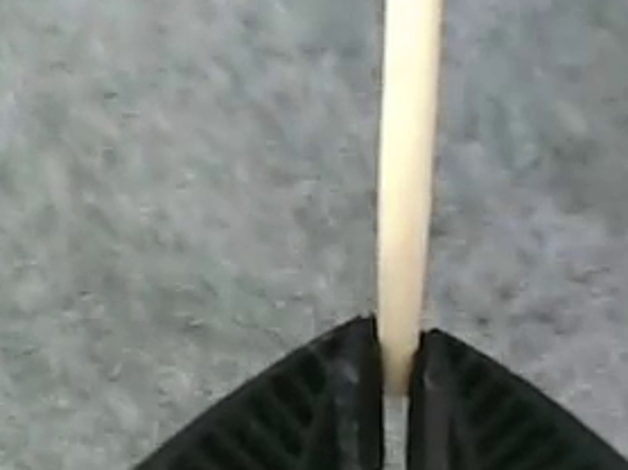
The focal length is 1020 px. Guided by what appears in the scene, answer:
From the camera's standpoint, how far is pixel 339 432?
0.371 feet

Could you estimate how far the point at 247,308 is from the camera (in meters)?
0.166

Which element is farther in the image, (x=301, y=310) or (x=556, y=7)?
(x=301, y=310)

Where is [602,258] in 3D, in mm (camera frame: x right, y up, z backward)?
(43, -4, -149)

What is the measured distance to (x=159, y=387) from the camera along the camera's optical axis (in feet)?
0.579

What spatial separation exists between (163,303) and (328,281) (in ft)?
0.089

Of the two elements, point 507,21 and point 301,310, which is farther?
point 301,310

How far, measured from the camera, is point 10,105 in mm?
155

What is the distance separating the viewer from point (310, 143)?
0.490ft

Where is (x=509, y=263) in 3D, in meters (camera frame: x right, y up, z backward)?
(0.029, -0.004, -0.152)

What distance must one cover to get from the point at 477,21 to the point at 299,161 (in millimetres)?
34

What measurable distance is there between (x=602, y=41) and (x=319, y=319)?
6.3 cm

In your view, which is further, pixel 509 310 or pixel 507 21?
pixel 509 310

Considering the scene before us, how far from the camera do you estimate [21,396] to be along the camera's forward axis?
0.182 meters

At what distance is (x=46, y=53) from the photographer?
150 mm

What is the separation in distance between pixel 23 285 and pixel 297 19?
0.212ft

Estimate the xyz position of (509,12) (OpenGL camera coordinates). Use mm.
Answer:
(26, 30, -133)

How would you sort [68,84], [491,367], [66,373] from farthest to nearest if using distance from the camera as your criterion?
[66,373], [68,84], [491,367]

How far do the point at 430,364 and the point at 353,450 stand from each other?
1.3 centimetres

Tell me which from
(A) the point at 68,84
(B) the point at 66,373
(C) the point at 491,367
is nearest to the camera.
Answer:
(C) the point at 491,367

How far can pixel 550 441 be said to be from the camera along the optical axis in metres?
0.103

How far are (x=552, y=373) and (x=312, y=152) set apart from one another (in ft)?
0.173

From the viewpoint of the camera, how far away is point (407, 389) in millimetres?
124
